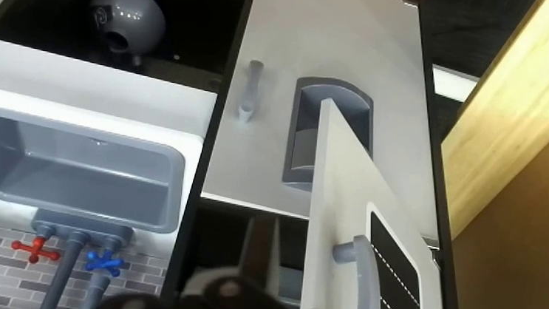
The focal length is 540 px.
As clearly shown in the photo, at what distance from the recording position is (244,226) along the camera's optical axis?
0.596m

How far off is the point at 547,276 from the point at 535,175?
16.5 cm

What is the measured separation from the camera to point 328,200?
374 mm

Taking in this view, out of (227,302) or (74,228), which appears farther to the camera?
(74,228)

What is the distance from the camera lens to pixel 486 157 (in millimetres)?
832

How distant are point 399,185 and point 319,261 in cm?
34.2

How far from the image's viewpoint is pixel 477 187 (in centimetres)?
88.8

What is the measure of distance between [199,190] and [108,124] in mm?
133

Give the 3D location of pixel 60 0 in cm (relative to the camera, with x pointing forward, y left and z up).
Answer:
(88.8, 32.9, 23.9)

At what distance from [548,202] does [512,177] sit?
0.392 ft

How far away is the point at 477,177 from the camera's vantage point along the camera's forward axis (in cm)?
87.0

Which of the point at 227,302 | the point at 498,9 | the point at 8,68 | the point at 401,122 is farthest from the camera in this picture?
the point at 498,9

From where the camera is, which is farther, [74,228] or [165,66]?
[165,66]

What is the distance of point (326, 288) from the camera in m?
0.337

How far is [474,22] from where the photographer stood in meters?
1.422

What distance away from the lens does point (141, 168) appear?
31.08 inches

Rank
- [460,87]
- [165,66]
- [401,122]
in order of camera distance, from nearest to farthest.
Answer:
[401,122], [165,66], [460,87]

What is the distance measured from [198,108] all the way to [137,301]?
57.7 centimetres

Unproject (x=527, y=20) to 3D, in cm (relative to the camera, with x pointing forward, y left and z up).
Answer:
(65.3, -31.5, 16.7)

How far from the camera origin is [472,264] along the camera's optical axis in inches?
35.81

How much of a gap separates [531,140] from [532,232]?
0.140 meters

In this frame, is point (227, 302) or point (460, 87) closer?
point (227, 302)

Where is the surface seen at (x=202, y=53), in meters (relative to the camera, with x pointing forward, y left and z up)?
(1.096, 0.140, 0.199)
